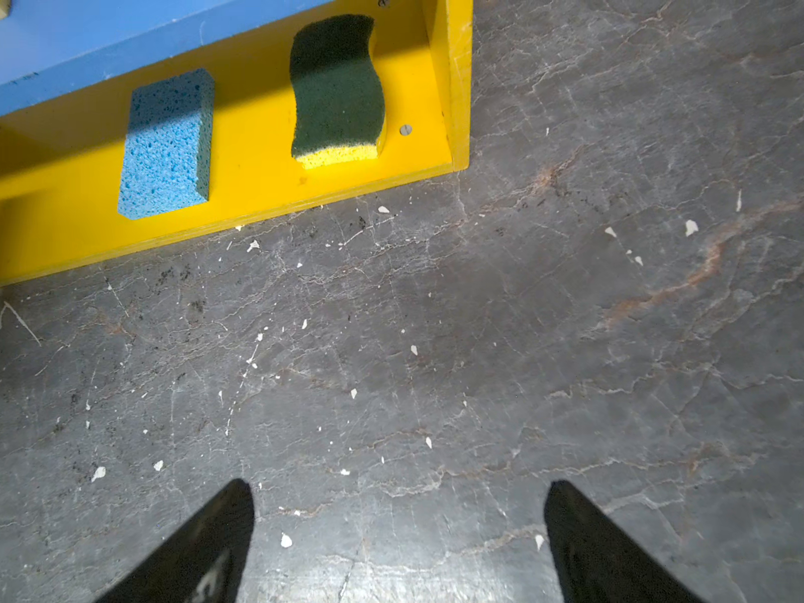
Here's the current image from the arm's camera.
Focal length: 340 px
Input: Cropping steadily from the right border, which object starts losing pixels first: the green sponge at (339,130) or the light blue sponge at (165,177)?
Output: The green sponge.
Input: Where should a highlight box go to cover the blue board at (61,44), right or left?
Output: Left.
